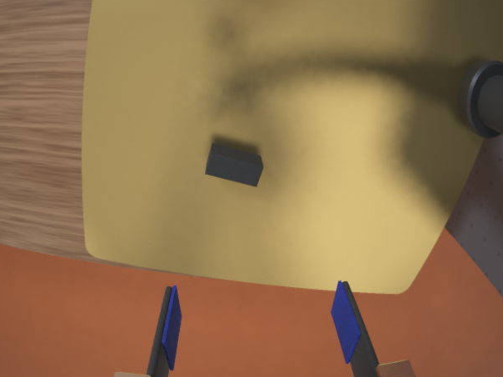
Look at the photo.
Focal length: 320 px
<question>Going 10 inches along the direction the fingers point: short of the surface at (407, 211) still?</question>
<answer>No.</answer>
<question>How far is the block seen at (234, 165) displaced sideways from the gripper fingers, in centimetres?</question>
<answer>1.1 left</answer>
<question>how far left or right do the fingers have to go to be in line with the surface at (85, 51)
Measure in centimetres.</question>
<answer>14.9 left</answer>
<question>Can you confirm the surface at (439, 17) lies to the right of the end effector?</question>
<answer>Yes.</answer>
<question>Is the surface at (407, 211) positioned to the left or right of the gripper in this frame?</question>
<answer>right</answer>
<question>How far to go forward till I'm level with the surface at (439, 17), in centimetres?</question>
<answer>18.3</answer>
